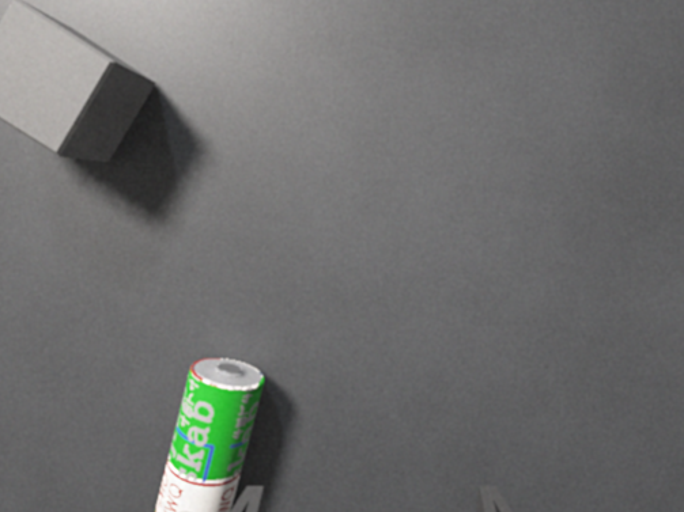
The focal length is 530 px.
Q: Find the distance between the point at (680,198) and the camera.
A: roughly 155 mm
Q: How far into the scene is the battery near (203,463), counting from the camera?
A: roughly 149 mm
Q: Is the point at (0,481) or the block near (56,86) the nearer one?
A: the block near (56,86)
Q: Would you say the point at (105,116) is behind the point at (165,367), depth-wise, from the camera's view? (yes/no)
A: no
